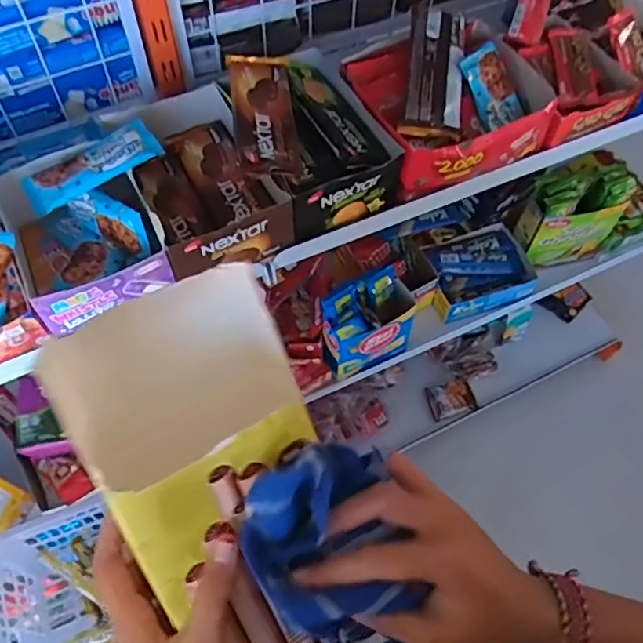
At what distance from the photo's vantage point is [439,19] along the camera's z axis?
25.35 inches

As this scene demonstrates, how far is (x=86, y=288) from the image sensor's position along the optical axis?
1.666 ft

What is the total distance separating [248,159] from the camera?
535 millimetres

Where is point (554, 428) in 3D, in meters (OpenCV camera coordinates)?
(0.836, 0.383, 2.095)

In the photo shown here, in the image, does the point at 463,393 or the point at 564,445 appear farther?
the point at 564,445

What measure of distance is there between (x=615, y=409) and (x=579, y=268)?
1143 mm

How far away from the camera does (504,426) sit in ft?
7.18

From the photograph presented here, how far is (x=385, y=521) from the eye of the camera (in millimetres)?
315

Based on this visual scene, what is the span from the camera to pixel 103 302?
0.53m

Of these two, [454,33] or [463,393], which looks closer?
[454,33]

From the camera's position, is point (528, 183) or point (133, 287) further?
point (528, 183)

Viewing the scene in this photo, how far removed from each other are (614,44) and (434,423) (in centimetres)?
85.3

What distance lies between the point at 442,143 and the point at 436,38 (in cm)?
11.9

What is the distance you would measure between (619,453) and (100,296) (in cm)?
203.9

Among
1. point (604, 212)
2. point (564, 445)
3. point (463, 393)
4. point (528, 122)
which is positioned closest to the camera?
point (528, 122)

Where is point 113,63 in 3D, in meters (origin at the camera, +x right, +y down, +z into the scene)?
(-0.243, -0.300, 0.681)

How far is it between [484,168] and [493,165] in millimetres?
13

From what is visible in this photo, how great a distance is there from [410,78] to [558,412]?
1757mm

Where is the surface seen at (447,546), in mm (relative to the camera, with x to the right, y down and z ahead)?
(67, 119, 311)

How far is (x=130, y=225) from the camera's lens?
1.753ft

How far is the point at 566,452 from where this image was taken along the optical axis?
2.13 metres

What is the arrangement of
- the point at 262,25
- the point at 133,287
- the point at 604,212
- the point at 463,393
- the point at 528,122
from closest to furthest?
the point at 133,287 → the point at 528,122 → the point at 262,25 → the point at 604,212 → the point at 463,393

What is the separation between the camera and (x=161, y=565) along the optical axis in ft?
0.95
